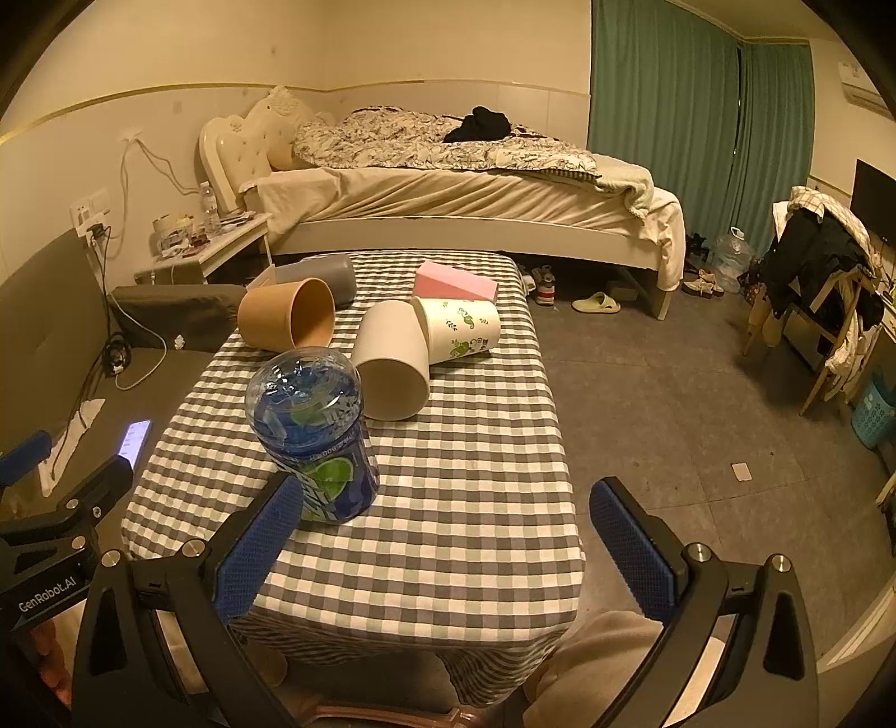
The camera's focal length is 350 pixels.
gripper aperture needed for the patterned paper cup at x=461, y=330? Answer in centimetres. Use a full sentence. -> Edge to edge, the patterned paper cup at x=461, y=330 spans 5.8 centimetres.
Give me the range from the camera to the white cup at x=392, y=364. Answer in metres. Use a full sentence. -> In this image, the depth of the white cup at x=392, y=364 is roughly 0.260 metres.
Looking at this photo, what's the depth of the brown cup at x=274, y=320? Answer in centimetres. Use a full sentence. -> The z-distance from the camera to the brown cup at x=274, y=320 is 31.1 centimetres.
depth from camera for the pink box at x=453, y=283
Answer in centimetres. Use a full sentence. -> Relative to the camera, the pink box at x=453, y=283 sits at a depth of 38.8 centimetres.
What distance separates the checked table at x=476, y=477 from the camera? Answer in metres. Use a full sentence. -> The estimated depth of the checked table at x=476, y=477 from the camera is 0.254 metres.
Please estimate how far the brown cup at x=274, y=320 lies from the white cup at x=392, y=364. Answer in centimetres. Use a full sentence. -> As the crow flies, the brown cup at x=274, y=320 to the white cup at x=392, y=364 is 14.9 centimetres.
